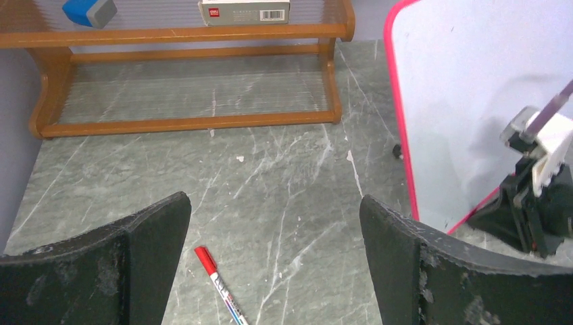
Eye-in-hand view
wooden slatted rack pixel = [190, 121]
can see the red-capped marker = 1
